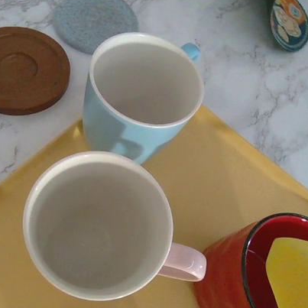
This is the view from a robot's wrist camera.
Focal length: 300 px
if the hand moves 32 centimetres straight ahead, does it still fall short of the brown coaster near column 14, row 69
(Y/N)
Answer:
N
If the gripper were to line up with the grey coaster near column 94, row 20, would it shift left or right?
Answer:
left
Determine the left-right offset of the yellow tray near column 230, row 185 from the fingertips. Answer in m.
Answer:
right: 0.115
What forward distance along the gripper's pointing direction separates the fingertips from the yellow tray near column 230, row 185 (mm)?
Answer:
187
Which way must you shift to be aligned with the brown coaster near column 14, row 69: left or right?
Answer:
left
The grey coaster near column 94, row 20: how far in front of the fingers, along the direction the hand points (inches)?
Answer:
13.1
